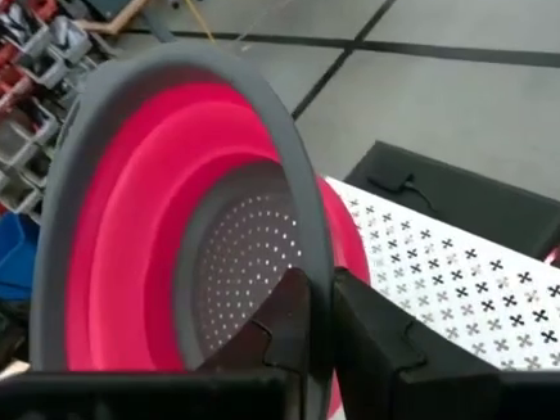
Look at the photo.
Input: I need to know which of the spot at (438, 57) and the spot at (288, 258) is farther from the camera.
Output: The spot at (438, 57), it's more distant.
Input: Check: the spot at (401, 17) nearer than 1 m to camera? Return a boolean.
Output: False
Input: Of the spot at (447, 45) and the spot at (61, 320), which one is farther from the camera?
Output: The spot at (447, 45) is more distant.
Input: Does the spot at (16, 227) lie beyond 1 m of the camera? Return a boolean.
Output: True
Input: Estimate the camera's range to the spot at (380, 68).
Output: 2.01 m, roughly.
